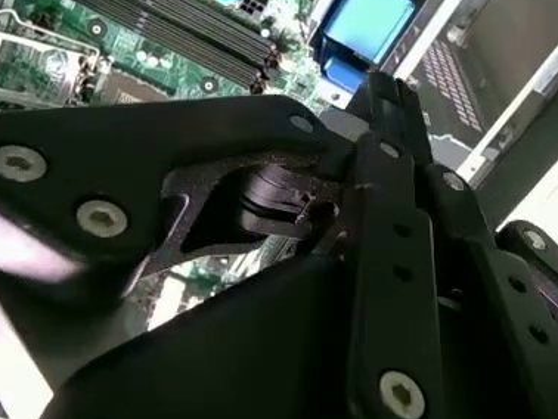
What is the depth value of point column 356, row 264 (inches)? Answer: 3
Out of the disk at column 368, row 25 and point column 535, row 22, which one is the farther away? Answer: point column 535, row 22
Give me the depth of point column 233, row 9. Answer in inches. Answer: 13
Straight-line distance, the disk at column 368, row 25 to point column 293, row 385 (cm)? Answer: 16
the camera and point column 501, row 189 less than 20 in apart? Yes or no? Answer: yes
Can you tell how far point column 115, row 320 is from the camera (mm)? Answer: 78
